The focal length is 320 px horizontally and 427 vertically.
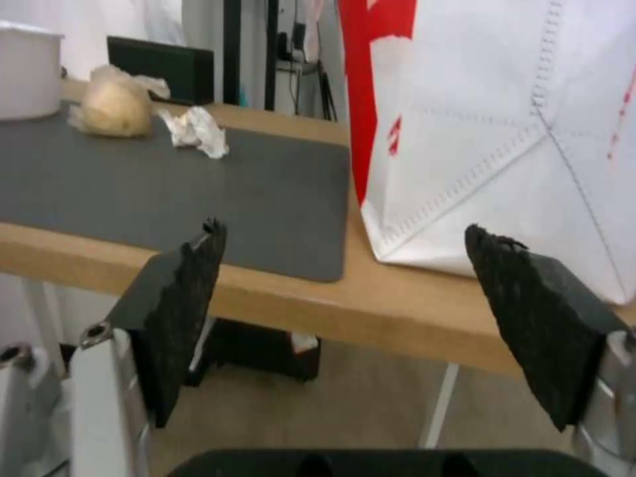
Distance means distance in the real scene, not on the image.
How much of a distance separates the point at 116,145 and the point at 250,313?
34.1 cm

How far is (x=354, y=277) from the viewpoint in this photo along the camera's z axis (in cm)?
24.4

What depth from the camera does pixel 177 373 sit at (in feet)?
0.301

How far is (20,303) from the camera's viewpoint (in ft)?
3.589

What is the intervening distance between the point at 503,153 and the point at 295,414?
1.057 meters

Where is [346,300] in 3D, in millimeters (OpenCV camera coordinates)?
(19, 32, 221)

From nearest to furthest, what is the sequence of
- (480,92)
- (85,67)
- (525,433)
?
(480,92)
(85,67)
(525,433)

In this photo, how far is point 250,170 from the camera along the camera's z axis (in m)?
0.427

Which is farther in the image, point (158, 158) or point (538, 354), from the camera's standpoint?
point (158, 158)

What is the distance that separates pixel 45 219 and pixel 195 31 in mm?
714

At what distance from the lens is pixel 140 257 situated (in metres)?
0.251

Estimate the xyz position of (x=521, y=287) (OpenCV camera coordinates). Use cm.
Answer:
(6.4, 1.1, 10.0)

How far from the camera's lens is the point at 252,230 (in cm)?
28.7

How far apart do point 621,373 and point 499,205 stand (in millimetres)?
182

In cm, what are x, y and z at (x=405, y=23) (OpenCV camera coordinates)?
(6.4, -11.8, 23.3)

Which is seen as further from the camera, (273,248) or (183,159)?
(183,159)

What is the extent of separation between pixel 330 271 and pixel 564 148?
0.575 ft

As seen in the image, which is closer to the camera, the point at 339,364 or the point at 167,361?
the point at 167,361

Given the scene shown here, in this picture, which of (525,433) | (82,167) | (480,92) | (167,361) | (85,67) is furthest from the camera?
(525,433)

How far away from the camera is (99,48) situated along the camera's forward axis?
855mm

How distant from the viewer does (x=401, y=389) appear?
129.9 centimetres

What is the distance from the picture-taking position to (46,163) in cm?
36.0

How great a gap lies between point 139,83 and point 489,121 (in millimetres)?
465
